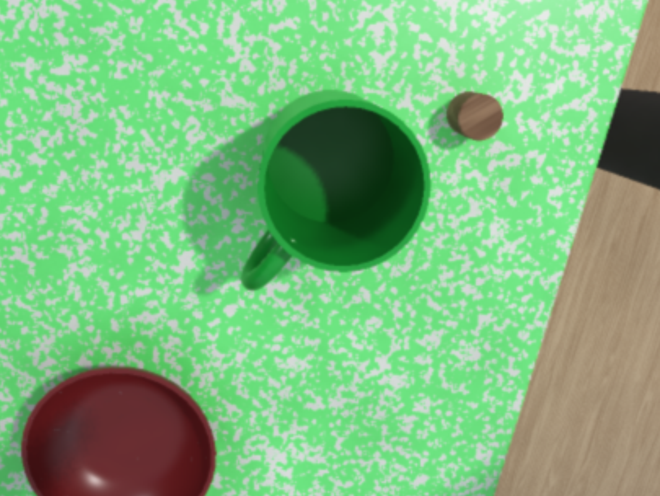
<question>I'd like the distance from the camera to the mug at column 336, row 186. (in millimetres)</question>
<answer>about 418 millimetres</answer>
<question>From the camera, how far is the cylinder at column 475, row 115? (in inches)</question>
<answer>about 15.3 inches</answer>
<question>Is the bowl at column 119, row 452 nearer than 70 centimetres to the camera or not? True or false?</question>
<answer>true</answer>
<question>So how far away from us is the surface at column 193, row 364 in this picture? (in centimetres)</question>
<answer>about 44.5 centimetres</answer>
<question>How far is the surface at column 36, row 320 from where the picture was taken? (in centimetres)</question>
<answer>about 43.1 centimetres</answer>
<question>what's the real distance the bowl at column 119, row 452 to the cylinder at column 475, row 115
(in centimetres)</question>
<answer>about 29.8 centimetres</answer>
